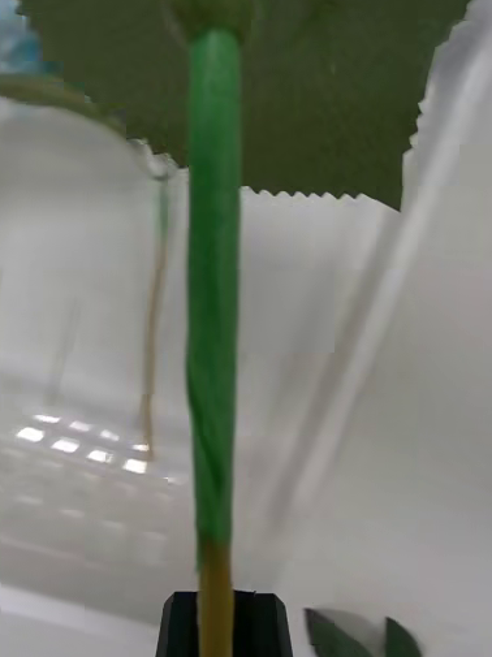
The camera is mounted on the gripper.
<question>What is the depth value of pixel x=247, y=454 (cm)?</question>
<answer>34.1 cm</answer>
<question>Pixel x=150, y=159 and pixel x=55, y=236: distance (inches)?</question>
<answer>2.9 in</answer>
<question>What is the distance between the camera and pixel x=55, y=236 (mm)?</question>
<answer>305 mm</answer>
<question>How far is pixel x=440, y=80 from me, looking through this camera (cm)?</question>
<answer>31.0 cm</answer>
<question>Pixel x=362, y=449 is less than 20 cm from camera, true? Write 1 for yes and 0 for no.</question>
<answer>0</answer>
